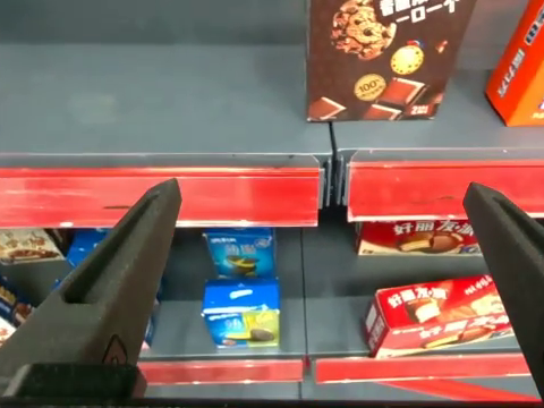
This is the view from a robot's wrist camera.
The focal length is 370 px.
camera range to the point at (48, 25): 345 millimetres
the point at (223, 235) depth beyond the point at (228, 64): 218 millimetres
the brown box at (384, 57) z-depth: 215 millimetres
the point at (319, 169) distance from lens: 231 millimetres
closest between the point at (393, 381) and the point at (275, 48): The point at (275, 48)
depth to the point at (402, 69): 221 millimetres
